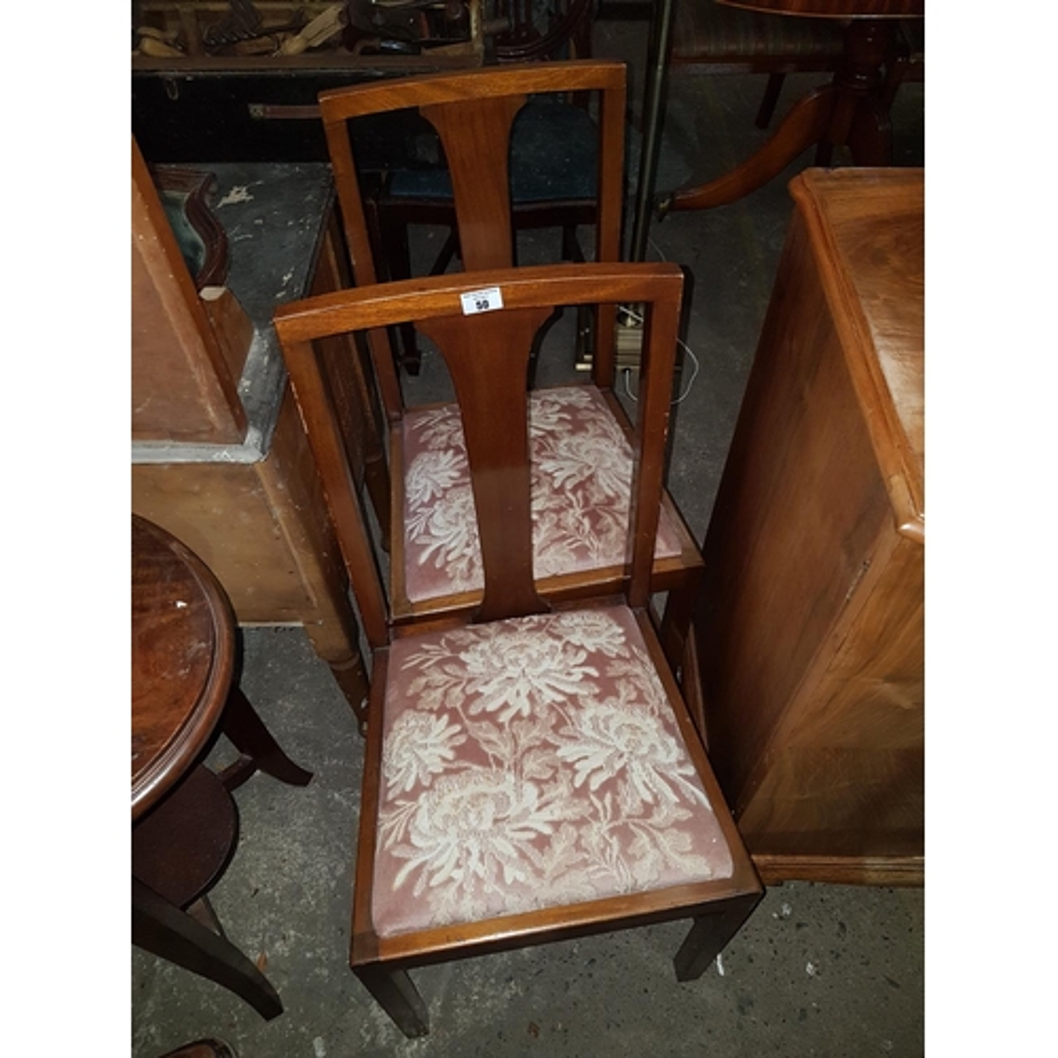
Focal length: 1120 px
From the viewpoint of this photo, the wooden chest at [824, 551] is 1.21 meters away.
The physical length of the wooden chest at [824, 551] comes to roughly 0.80 meters.
